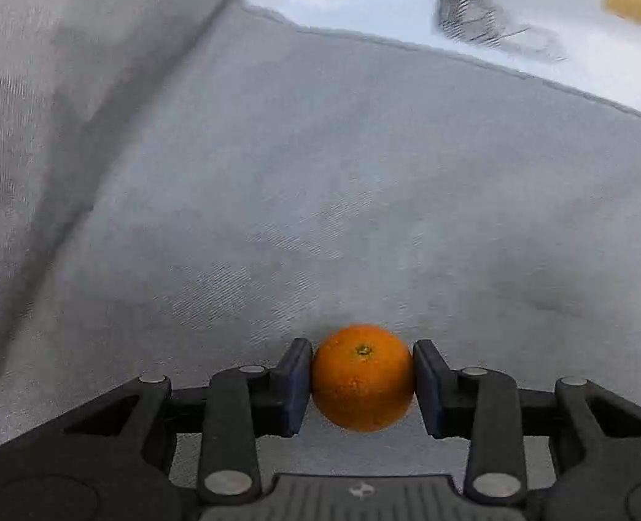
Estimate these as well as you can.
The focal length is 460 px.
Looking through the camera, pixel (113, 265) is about 21 centimetres away.
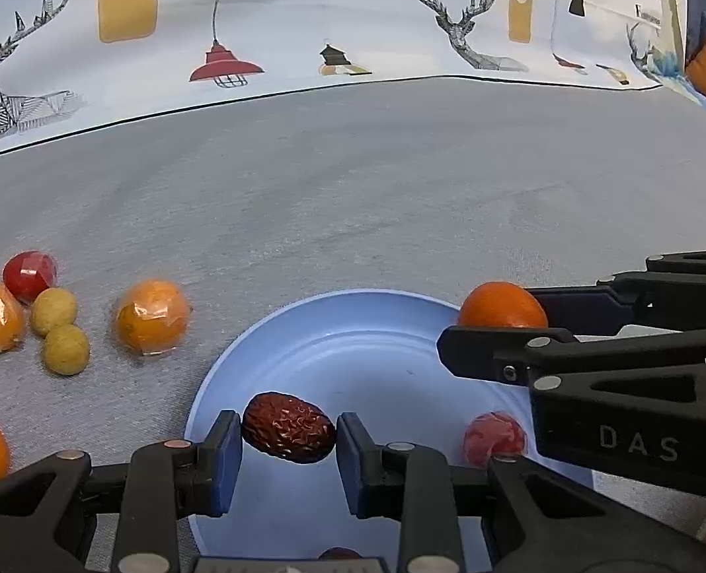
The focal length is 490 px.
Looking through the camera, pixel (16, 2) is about 35 centimetres away.
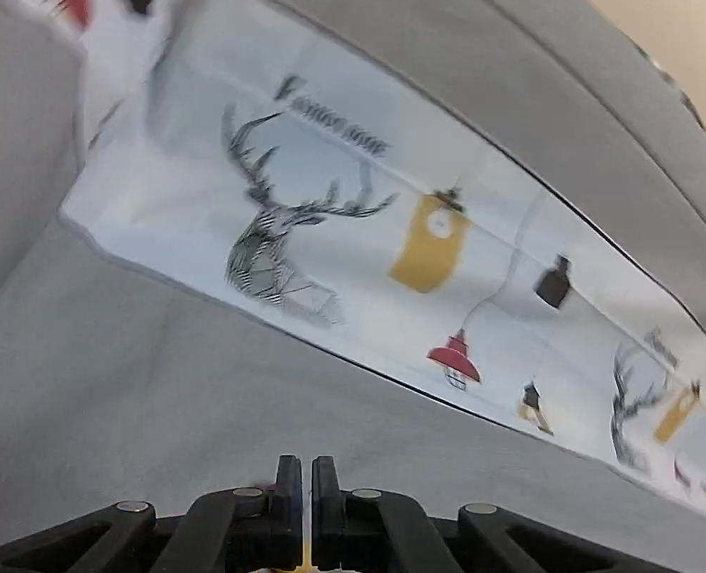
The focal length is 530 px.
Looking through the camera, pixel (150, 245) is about 44 centimetres away.
